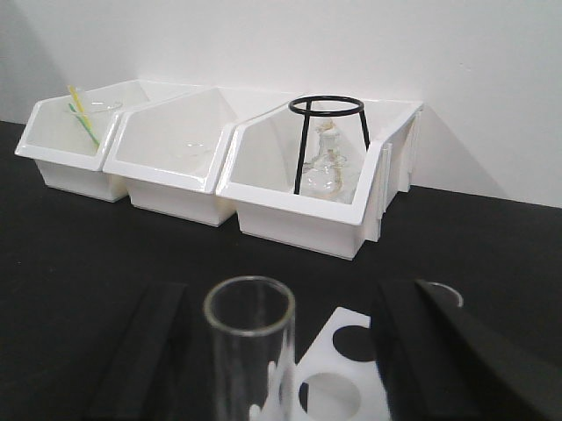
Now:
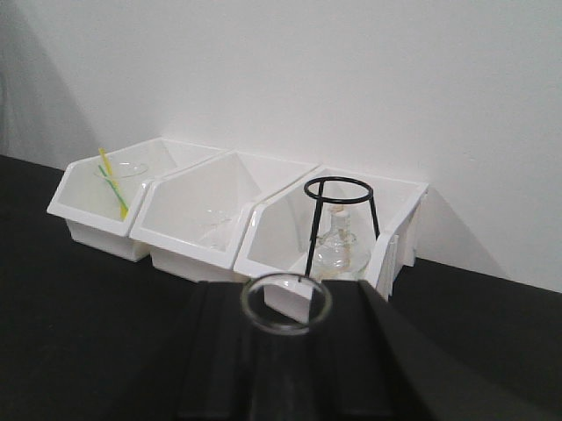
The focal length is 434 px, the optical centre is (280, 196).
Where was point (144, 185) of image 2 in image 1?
[116, 116]
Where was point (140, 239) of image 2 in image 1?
[113, 171]
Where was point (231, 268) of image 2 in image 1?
[213, 192]
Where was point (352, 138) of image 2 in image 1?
[339, 59]
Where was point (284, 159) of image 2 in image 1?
[267, 90]
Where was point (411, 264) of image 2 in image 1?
[406, 190]
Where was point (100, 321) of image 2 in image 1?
[74, 254]
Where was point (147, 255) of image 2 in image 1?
[126, 195]
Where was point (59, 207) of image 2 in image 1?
[27, 148]
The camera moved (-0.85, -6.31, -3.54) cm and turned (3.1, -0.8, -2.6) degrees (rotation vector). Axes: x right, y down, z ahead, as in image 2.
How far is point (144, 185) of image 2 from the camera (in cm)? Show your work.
Same point in image 1: (116, 116)
Lens distortion: small
Without the rotation = (116, 116) rotated by (-3.1, 0.8, 2.6) degrees = (128, 133)
Parallax in y = 133 - 185 = -52 px
Pixels from centre = 133 - 196 = -63 px
Depth = (focal length * move down - pixels from centre * move ahead) / parallax = (434 * (-6.31) - (-63) * (-3.54)) / (-52) = (-2738.54 - 223.02) / (-52) = -2961.56 / (-52) = 57.0 cm
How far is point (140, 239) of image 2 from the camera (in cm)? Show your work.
Same point in image 1: (113, 171)
Lens distortion: small
Without the rotation = (113, 171) rotated by (-3.1, 0.8, 2.6) degrees = (121, 187)
Parallax in y = 187 - 239 = -52 px
Pixels from centre = 187 - 196 = -9 px
Depth = (focal length * move down - pixels from centre * move ahead) / parallax = (434 * (-6.31) - (-9) * (-3.54)) / (-52) = (-2738.54 - 31.86) / (-52) = -2770.4 / (-52) = 53.3 cm
